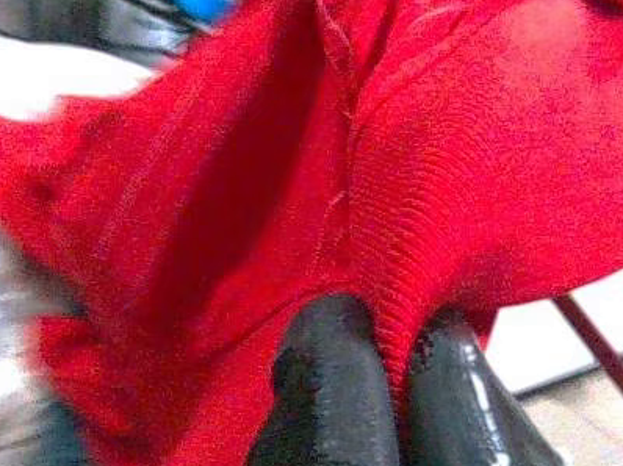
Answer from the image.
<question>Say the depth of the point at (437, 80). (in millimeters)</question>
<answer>107 mm, roughly.</answer>
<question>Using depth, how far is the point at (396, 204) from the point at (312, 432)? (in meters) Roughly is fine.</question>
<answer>It comes to 0.04 m.</answer>
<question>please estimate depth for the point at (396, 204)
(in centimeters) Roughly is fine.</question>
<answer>Its depth is about 9 cm.</answer>
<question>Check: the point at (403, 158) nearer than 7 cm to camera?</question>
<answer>no</answer>
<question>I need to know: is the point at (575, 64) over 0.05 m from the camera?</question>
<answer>yes</answer>
